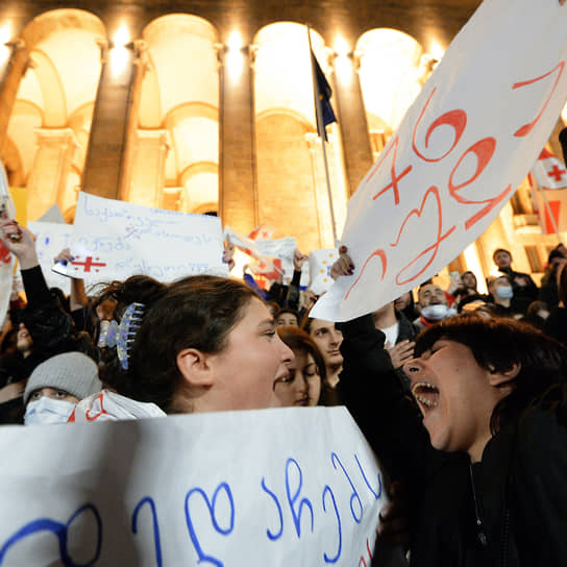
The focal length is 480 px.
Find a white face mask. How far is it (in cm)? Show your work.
Pixel: (48, 412)
Edge pixels: (23, 416), (74, 408)
Span in the image = √((74 - 23)² + (416 - 408)²) = 52 px
Physical span ≈ 13.0 cm
Distance = focal length · physical span / span in the image = 480 · 13.0 / 52 = 120.0 cm
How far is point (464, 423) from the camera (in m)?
1.031
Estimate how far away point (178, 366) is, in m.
0.989
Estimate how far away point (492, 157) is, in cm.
81.5
